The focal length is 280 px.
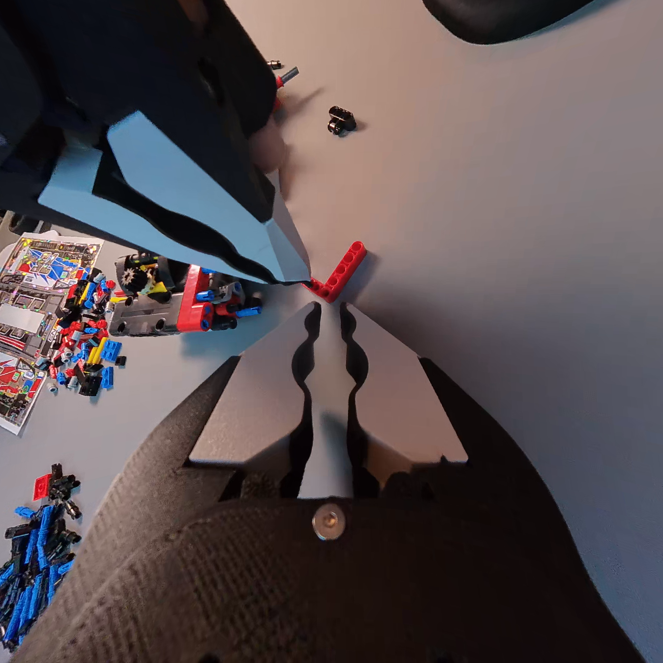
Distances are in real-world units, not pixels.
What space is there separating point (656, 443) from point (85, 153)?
0.211 m

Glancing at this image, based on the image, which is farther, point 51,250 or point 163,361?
point 51,250

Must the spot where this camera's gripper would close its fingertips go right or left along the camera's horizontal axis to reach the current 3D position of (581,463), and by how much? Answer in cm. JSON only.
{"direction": "right", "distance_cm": 9.4}

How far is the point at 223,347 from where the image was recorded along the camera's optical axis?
190 millimetres

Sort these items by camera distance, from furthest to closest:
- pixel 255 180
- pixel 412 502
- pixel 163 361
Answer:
pixel 163 361 → pixel 255 180 → pixel 412 502

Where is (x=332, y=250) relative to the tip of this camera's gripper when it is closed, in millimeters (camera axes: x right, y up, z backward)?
(1, 37, -23)

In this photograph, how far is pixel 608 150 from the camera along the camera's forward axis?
0.129 metres

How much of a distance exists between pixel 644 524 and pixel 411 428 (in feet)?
0.319

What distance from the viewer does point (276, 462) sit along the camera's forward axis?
68 millimetres

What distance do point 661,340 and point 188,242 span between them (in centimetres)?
18.5

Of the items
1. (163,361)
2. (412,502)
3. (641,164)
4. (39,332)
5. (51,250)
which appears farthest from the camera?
(51,250)

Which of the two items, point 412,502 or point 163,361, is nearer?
point 412,502

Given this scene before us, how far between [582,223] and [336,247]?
121 millimetres

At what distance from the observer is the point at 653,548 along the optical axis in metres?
0.092

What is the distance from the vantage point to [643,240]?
0.115m

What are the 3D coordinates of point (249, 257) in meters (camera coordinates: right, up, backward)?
(-0.034, 0.030, -0.115)

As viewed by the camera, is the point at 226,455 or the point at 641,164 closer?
the point at 226,455

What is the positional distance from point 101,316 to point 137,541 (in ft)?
0.911

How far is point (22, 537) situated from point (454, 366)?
1.079 feet

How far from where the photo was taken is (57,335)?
0.908ft

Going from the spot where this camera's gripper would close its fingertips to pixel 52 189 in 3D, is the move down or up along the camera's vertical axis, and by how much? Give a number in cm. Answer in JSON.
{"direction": "up", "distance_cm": 2.8}

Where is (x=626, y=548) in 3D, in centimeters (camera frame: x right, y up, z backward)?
(10.0, -7.4, -9.4)

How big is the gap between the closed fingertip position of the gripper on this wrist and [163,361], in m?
0.143

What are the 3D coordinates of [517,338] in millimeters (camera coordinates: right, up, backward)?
(83, -3, -124)

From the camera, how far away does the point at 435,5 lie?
18.5 centimetres

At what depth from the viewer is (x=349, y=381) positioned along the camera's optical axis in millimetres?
149

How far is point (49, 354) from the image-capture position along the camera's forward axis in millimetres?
274
